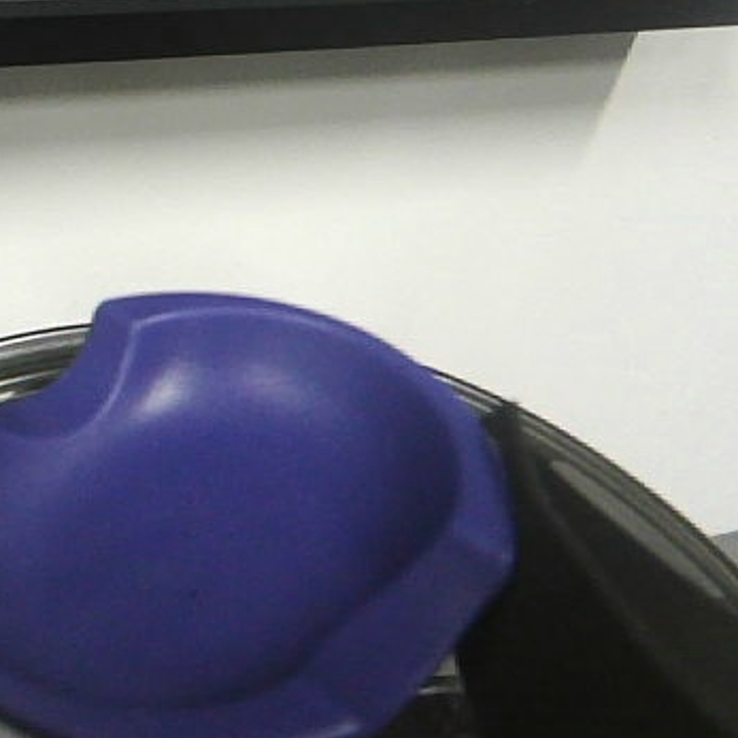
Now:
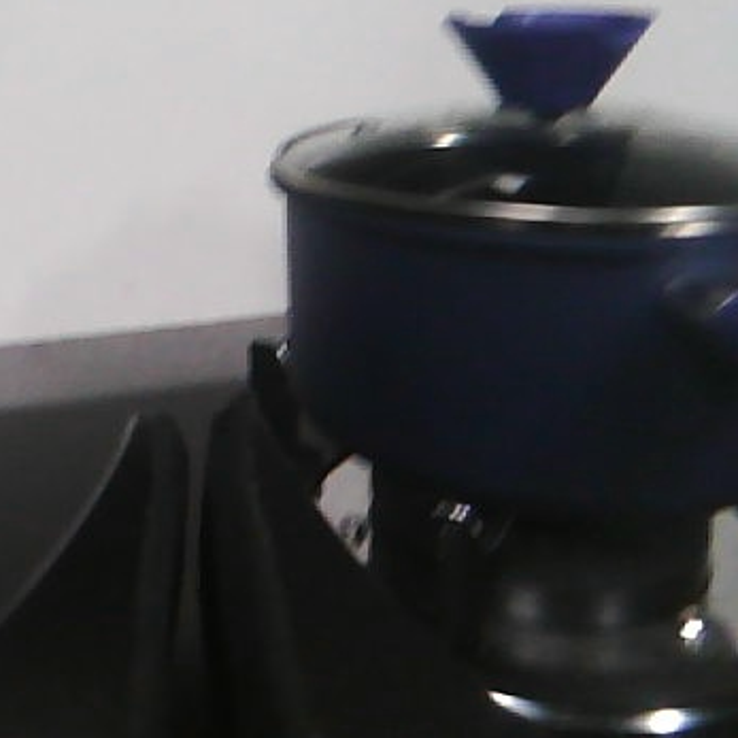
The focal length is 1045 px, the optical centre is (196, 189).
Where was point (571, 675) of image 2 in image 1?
out of view
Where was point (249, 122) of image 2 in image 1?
hidden
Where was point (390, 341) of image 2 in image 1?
out of view
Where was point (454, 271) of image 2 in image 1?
out of view
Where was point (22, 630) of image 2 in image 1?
on the gripper
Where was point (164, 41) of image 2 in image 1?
hidden
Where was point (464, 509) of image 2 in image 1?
out of view
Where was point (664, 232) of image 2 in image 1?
out of view
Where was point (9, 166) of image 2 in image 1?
out of view
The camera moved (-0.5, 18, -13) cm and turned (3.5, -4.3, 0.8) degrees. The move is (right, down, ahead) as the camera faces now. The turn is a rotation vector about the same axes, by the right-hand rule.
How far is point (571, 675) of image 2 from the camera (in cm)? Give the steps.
In image 1: out of view, so can't triangulate
Depth by eye: about 29.5 cm
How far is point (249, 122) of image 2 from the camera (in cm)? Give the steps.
In image 1: hidden, so can't triangulate
Depth by eye: about 58.8 cm
